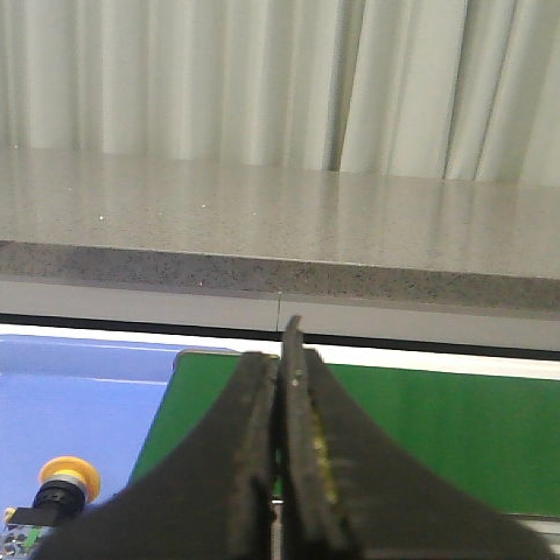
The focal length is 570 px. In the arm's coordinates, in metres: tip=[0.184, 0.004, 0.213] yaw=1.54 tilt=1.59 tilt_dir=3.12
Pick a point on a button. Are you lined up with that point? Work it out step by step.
Button: pixel (62, 483)
Where the gripper would land if it went straight down: below the picture
Error right in the picture ≈ -0.111 m
Error up in the picture ≈ 0.188 m
Picture right, in the arm's axes = (cos(yaw), sin(yaw)) = (cos(1.54), sin(1.54)) = (0.031, 1.000)
Picture up, in the arm's axes = (-sin(yaw), cos(yaw)) = (-1.000, 0.031)
Move = error right × picture right + error up × picture up = -0.111 × (0.031, 1.000) + 0.188 × (-1.000, 0.031) = (-0.191, -0.105) m
Target = tip + move = (0.184, 0.004) + (-0.191, -0.105) = (-0.007, -0.101) m
Length of the move = √((-0.191)² + (-0.105)²) = 0.218 m
Lined up (within 0.02 m)? 0.218 ≥ 0.02, so no
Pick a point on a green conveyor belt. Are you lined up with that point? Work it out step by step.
Green conveyor belt: pixel (464, 433)
Where the gripper would land if it went straight down: below the picture
Error right in the picture ≈ 0.133 m
Error up in the picture ≈ 0.204 m
Picture right, in the arm's axes = (cos(yaw), sin(yaw)) = (cos(1.54), sin(1.54)) = (0.031, 1.000)
Picture up, in the arm's axes = (-sin(yaw), cos(yaw)) = (-1.000, 0.031)
Move = error right × picture right + error up × picture up = 0.133 × (0.031, 1.000) + 0.204 × (-1.000, 0.031) = (-0.200, 0.139) m
Target = tip + move = (0.184, 0.004) + (-0.200, 0.139) = (-0.016, 0.143) m
Length of the move = √((-0.200)² + 0.139²) = 0.244 m
Lined up (within 0.02 m)? 0.244 ≥ 0.02, so no
